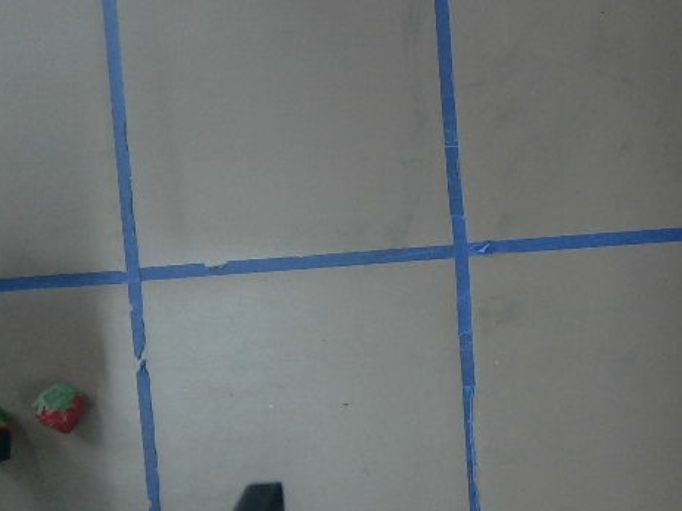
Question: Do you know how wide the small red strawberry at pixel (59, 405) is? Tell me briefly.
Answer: Probably around 33 millimeters.

